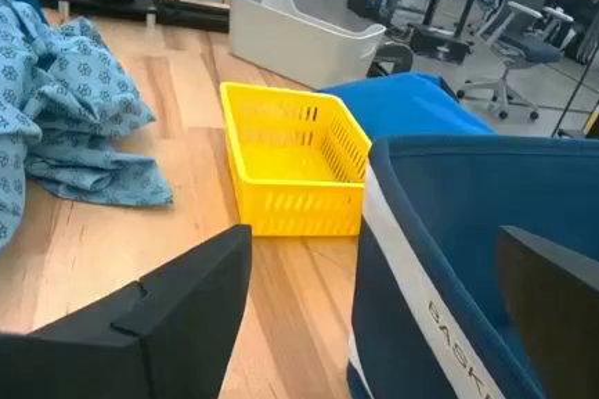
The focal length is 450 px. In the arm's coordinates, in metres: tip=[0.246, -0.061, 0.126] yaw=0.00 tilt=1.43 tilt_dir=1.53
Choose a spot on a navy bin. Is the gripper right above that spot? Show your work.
Navy bin: at (565, 212)
Spot straight below the gripper: below the picture
Error right in the picture ≈ 0.150 m
Error up in the picture ≈ 0.141 m
Picture right, in the arm's axes = (cos(yaw), sin(yaw)) = (cos(0.00), sin(0.00)) = (1.000, 0.000)
Picture up, in the arm's axes = (-sin(yaw), cos(yaw)) = (0.000, 1.000)
Move = error right × picture right + error up × picture up = 0.150 × (1.000, 0.000) + 0.141 × (0.000, 1.000) = (0.150, 0.141) m
Goal = tip + move = (0.246, -0.061) + (0.150, 0.141) = (0.396, 0.080) m
Distance to move = √(0.150² + 0.141²) = 0.206 m
Lined up (within 0.02 m)? 0.206 ≥ 0.02, so no
